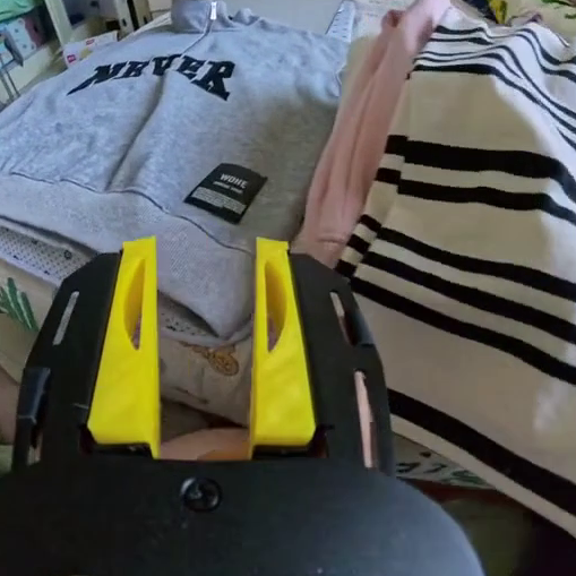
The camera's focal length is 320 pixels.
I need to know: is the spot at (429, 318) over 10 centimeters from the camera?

yes

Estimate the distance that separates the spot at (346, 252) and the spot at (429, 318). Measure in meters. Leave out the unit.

0.077

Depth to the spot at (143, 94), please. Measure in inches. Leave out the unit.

17.8

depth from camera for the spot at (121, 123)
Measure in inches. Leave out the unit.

15.7

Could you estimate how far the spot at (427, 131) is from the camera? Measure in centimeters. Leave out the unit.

22.0

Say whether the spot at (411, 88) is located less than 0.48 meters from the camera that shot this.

yes

